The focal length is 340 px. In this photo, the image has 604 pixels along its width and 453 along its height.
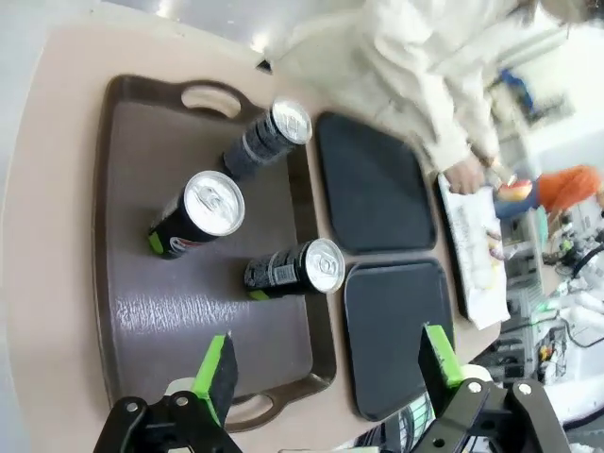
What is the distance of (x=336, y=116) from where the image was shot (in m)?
0.600

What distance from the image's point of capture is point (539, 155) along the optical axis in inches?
109.00

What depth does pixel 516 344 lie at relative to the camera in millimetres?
1874

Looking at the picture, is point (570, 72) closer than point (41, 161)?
No

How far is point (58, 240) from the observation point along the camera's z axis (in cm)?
27.1

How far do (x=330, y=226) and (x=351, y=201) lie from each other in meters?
0.075

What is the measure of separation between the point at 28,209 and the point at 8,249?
4.5cm

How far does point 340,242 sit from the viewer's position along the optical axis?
524 mm

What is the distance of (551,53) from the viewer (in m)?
2.554

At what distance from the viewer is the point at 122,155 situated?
332mm

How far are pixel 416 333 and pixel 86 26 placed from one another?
0.733 metres

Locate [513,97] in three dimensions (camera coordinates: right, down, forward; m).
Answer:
(2.249, -1.418, 2.949)

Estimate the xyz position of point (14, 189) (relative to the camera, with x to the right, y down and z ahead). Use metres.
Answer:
(-0.280, -0.041, 0.246)

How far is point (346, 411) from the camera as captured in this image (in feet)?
1.504

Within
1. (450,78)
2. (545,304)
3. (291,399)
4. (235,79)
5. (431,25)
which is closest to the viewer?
(291,399)

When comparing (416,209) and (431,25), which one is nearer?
(431,25)

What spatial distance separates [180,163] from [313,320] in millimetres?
261

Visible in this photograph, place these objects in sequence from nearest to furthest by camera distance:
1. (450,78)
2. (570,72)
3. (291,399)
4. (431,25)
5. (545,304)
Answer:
1. (291,399)
2. (431,25)
3. (450,78)
4. (545,304)
5. (570,72)

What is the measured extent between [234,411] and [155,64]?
17.24 inches

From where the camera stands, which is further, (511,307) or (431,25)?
(511,307)

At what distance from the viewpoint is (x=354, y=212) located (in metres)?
0.564

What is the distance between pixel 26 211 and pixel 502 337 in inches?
98.28

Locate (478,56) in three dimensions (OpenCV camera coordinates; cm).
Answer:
(35.3, -35.1, 55.9)
